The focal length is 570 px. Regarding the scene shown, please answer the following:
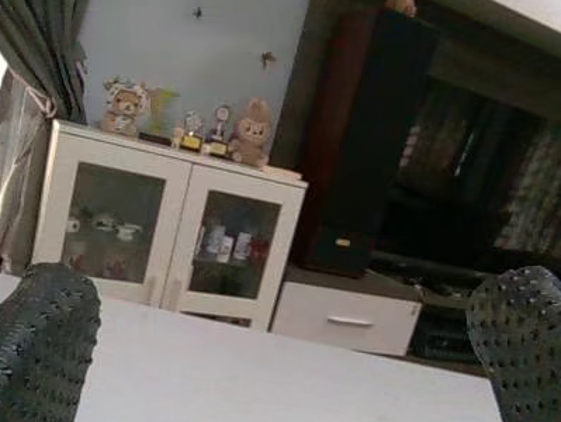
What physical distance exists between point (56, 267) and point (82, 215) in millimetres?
1236

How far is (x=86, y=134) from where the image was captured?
1.214 m

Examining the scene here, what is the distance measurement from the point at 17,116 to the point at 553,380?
1510mm

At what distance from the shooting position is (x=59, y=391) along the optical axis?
0.079 m

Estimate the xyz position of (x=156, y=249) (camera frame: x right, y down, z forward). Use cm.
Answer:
(-28.9, 9.0, 130.8)

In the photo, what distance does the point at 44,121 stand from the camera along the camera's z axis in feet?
4.584

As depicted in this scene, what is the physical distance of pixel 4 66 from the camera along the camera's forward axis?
4.511ft

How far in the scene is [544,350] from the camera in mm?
84

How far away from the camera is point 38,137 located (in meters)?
1.393

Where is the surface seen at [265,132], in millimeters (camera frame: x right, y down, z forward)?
(-45, -209, 1552)

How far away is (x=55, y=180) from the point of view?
1206mm

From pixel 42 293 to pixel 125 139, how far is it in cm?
121.5

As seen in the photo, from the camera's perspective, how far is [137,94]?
4.615 feet

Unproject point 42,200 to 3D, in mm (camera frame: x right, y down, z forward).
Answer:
(-556, -25, 1304)

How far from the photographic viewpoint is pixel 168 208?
4.259 ft

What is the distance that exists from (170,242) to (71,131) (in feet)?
1.078
